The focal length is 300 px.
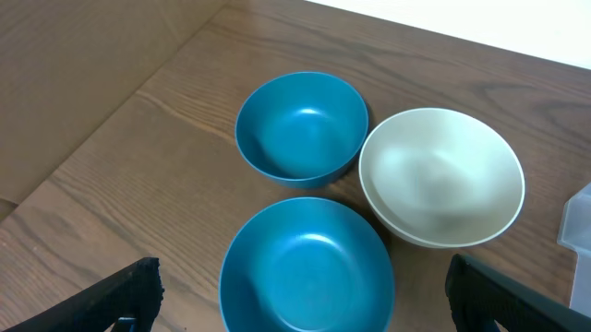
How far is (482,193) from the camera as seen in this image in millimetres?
354

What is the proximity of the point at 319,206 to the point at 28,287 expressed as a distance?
39.1 centimetres

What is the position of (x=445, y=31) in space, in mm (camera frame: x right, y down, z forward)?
(253, -232, 510)

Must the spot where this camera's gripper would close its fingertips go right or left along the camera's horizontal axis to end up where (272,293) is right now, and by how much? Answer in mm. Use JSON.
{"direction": "left", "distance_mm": 28}

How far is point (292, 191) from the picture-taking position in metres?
0.404

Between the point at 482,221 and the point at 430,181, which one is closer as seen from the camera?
the point at 482,221

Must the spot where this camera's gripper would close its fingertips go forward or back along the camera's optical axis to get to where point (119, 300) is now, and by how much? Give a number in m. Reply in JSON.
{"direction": "back", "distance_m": 0.021}

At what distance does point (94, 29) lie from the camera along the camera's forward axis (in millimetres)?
445

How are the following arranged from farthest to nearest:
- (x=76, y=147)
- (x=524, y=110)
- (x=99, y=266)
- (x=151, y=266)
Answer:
(x=76, y=147), (x=524, y=110), (x=99, y=266), (x=151, y=266)

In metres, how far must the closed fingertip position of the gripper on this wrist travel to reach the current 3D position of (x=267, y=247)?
0.262

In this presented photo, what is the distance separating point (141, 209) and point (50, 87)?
221 mm

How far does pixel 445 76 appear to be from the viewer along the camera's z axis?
0.468 meters

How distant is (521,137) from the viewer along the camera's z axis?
0.400 m

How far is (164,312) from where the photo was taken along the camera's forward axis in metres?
0.346

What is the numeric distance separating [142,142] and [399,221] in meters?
0.401

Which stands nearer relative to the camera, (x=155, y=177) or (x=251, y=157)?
(x=251, y=157)

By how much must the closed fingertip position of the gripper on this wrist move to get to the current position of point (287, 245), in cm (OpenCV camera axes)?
(-1.2, 6.0, 26.2)

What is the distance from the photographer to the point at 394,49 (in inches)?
20.07

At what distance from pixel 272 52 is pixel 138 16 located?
0.228 metres

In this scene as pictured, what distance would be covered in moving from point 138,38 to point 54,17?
0.395ft

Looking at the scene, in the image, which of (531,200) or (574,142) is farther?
(574,142)

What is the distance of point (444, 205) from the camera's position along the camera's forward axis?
36.8cm

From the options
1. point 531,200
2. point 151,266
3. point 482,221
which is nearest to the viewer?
point 151,266

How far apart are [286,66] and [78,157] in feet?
1.223

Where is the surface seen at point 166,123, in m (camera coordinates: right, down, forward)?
(-0.216, -0.072, 0.491)

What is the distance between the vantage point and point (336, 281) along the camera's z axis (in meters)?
0.335

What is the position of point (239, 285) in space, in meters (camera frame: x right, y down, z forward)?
(-0.062, 0.127, 0.319)
